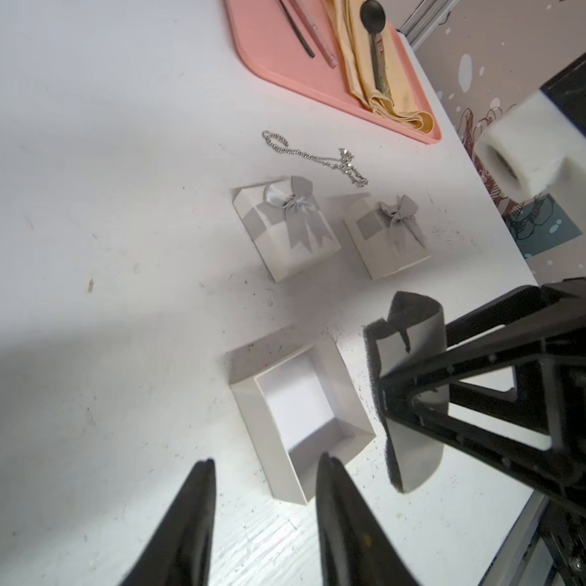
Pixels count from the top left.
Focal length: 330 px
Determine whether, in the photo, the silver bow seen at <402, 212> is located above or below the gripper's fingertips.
Above.

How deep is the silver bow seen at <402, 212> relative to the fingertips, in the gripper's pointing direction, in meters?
0.269 m.

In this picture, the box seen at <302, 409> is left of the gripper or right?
Right.

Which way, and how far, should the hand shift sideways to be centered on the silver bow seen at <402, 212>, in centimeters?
14.0 cm to the right.

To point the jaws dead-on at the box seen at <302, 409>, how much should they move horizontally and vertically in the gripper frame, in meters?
0.026 m to the right, then 0.095 m down.

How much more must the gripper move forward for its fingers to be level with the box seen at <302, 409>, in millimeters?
114 mm.

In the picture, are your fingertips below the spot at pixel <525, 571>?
No.

